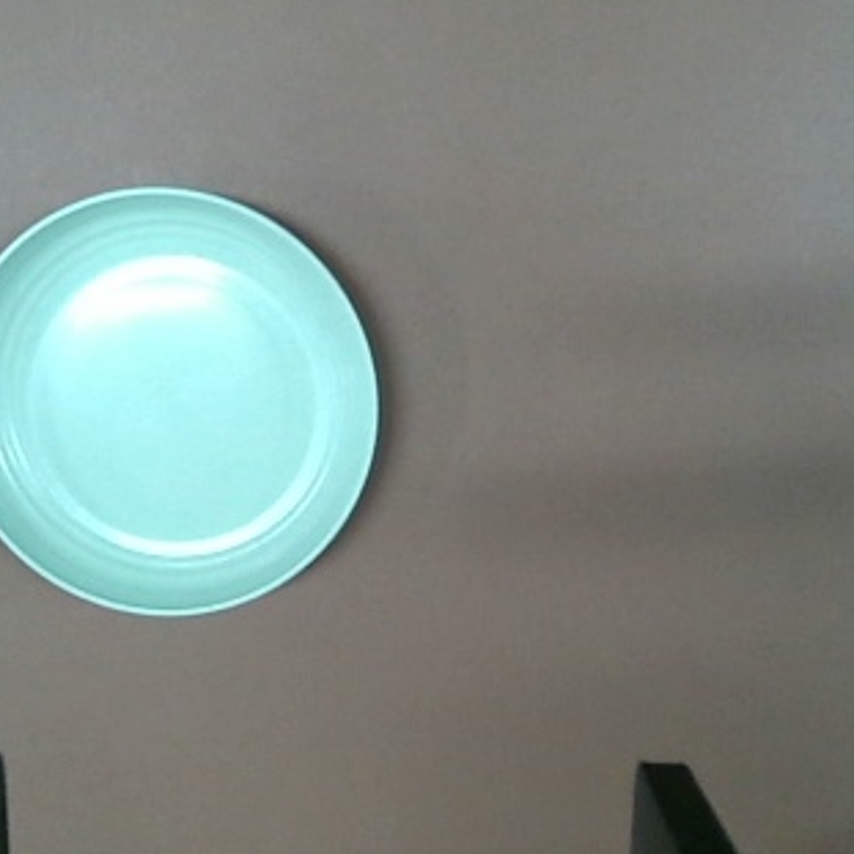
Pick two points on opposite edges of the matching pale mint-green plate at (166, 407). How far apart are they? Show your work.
Actual size: about 19.8 cm
Edges: (163, 190), (163, 613)
Apparent size = 613 - 190 = 423 px
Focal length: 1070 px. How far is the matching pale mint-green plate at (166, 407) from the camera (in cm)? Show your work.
Depth = focal length * actual size / apparent size = 1070 * 19.8 / 423 = 50.1 cm
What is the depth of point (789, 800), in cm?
54.6
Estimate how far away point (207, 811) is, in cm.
55.0
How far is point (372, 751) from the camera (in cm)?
54.3
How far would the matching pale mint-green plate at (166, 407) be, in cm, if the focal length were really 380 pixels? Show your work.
Depth = focal length * actual size / apparent size = 380 * 19.8 / 423 = 17.8 cm
